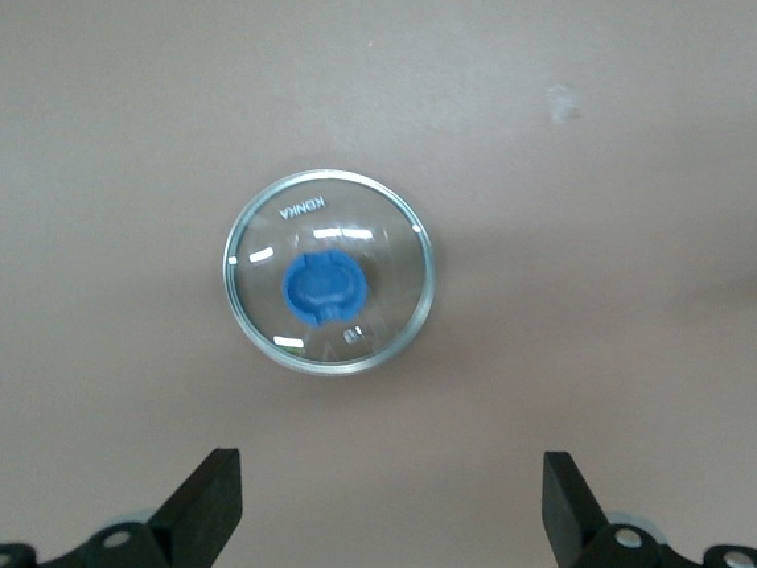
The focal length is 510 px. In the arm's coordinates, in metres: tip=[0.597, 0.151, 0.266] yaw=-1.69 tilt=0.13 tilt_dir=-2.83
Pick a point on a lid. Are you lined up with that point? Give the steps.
Lid: pixel (385, 248)
Going straight down, the gripper lands at: (396, 275)
Gap right in the image ≈ -0.009 m
Gap up in the image ≈ 0.023 m
Image right, in the arm's axes = (cos(yaw), sin(yaw)) = (cos(-1.69), sin(-1.69)) = (-0.119, -0.993)
Image up, in the arm's axes = (-sin(yaw), cos(yaw)) = (0.993, -0.119)
Move = gap right × image right + gap up × image up = -0.009 × (-0.119, -0.993) + 0.023 × (0.993, -0.119) = (0.024, 0.006) m
Goal = tip + move = (0.597, 0.151) + (0.024, 0.006) = (0.621, 0.157) m
Distance to move = √(0.024² + 0.006²) = 0.025 m
Lined up (within 0.02 m)? 0.025 ≥ 0.02, so no
